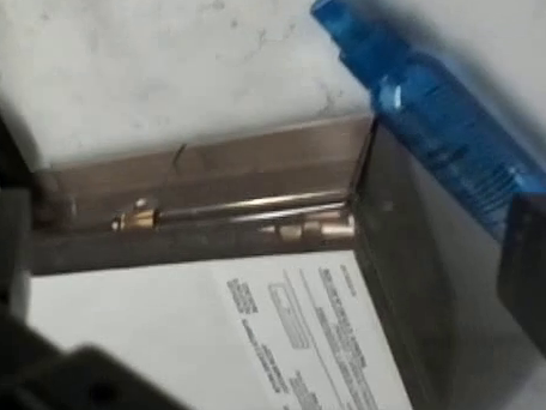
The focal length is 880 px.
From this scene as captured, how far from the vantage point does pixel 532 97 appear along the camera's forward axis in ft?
1.191

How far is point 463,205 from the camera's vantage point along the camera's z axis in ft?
1.239

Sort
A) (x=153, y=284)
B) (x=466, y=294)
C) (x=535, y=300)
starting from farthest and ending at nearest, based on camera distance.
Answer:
(x=466, y=294) → (x=153, y=284) → (x=535, y=300)

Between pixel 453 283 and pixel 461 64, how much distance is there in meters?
0.120

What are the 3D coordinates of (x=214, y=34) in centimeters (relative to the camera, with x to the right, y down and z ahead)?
(-2.5, -7.3, 37.6)

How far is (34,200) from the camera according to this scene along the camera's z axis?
430 mm

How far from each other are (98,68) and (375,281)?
0.159 meters

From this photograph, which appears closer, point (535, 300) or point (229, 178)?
point (535, 300)

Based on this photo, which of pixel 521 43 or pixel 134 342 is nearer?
pixel 521 43

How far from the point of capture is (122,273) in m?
0.378

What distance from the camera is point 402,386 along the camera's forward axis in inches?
14.86

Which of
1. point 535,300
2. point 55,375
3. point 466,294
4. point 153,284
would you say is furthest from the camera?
point 466,294

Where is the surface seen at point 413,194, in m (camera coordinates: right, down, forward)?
(0.059, -0.005, 0.400)

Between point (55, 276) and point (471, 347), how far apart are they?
198mm

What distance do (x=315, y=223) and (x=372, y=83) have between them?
61 mm

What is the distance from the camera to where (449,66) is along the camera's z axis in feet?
1.186

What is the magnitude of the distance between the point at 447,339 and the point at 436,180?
0.074 metres

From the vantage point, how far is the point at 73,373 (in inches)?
3.71

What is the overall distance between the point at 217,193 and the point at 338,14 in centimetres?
8.4

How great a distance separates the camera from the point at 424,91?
1.138ft

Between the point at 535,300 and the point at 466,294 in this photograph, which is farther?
the point at 466,294

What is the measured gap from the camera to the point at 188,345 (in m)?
0.394

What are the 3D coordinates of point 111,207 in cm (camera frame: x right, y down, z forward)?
(-7.0, 0.2, 38.2)
